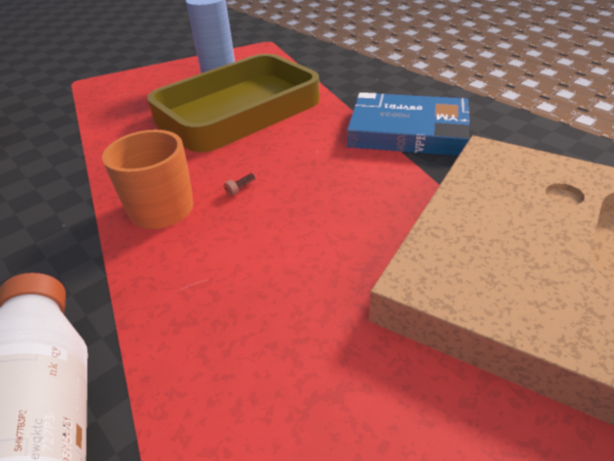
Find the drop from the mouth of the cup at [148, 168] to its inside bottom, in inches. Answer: 1.7 inches
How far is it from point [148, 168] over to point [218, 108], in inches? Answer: 6.8 inches
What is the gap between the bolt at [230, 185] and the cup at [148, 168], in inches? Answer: 0.9 inches
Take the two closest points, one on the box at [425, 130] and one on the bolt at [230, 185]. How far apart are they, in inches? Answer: 3.3 inches
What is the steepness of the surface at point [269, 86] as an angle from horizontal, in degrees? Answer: 0°
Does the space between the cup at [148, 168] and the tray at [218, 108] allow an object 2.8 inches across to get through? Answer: no
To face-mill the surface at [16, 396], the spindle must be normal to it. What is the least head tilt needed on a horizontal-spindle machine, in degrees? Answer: 66°
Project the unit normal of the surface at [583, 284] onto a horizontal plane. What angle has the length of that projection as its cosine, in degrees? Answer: 90°
